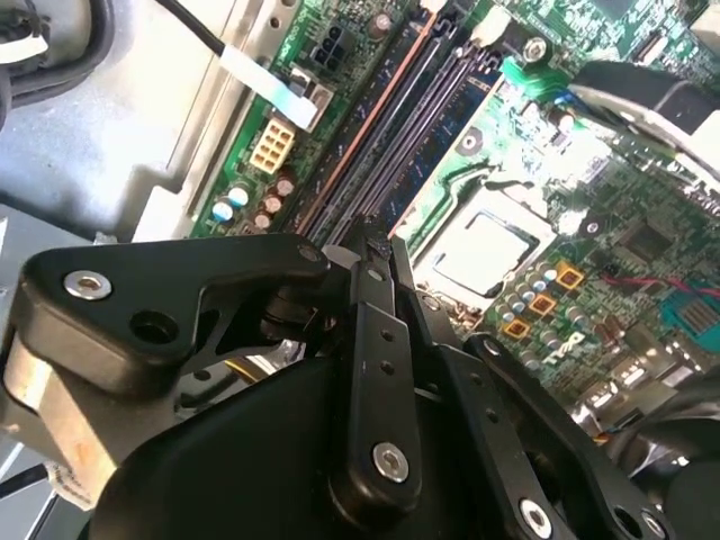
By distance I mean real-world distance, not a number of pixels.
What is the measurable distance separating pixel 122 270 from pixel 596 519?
92mm

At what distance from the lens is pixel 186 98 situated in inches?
7.18

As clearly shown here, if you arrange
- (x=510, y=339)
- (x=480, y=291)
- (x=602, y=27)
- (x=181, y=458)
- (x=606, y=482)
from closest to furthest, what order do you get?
(x=181, y=458)
(x=606, y=482)
(x=602, y=27)
(x=480, y=291)
(x=510, y=339)

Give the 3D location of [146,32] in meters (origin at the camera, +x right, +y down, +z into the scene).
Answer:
(-0.081, -0.091, 0.169)

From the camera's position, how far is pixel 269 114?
0.17 meters

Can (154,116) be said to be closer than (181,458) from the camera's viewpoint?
No

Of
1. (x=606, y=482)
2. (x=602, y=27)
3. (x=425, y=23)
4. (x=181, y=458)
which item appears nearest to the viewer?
(x=181, y=458)

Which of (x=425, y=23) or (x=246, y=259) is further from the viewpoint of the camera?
(x=425, y=23)

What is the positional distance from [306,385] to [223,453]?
2.2 cm

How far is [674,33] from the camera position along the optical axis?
0.531 feet

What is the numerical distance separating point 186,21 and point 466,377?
14.2 centimetres

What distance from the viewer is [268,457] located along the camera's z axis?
6.3 centimetres

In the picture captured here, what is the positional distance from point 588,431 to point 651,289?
0.302 ft

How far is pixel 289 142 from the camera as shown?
0.17m

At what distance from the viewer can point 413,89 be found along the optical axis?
6.36 inches

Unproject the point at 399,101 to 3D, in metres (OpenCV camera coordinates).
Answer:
(0.015, -0.062, 0.164)

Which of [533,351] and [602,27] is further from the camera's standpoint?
[533,351]

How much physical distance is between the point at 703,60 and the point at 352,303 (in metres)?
0.17

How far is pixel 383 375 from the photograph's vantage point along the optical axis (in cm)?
8.0

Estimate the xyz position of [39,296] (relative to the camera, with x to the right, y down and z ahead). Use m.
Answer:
(-0.046, 0.004, 0.064)

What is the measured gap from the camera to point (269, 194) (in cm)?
17.7

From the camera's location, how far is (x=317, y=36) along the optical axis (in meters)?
0.16

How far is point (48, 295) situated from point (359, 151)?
0.414 ft
